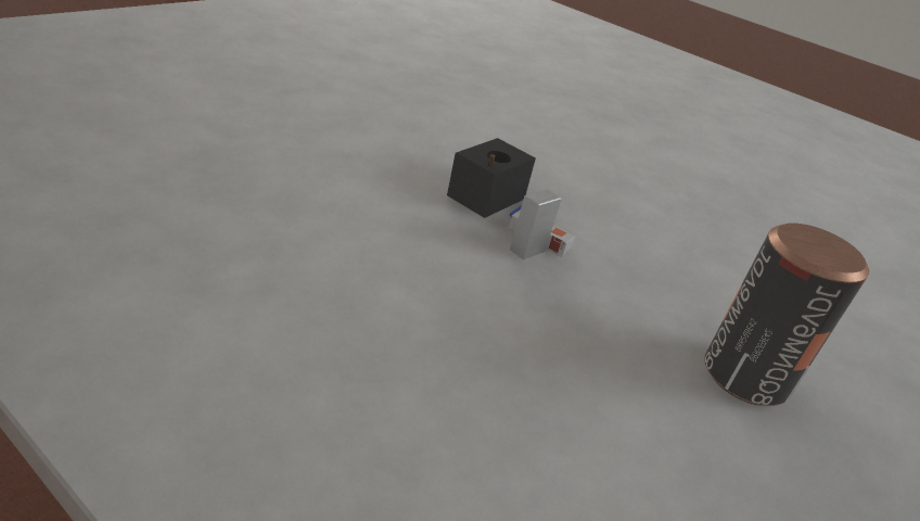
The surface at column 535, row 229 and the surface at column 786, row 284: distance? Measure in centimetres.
About 21 centimetres.
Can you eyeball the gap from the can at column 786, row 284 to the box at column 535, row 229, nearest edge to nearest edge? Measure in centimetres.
About 16 centimetres.
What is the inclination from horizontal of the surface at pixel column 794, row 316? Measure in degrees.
About 90 deg.
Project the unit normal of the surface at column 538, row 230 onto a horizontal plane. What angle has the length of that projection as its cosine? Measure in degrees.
About 0 deg.
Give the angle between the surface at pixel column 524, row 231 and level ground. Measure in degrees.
About 89 deg.
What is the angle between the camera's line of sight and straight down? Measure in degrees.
About 56 deg.
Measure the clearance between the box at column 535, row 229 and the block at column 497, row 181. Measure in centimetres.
About 5 centimetres.
